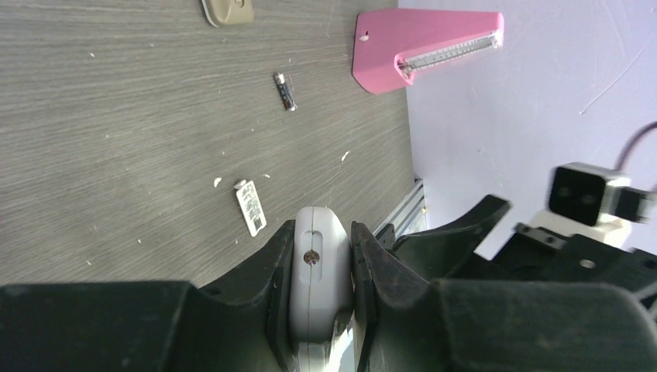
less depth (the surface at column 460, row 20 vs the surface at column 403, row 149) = surface at column 460, row 20
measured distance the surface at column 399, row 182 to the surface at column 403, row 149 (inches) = 2.9
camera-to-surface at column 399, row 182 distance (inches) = 26.8
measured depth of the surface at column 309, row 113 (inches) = 16.5
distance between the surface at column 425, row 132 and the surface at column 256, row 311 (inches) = 28.7
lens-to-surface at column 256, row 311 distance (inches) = 2.4
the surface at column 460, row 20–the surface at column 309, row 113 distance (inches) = 9.4
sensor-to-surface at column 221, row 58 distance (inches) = 12.0
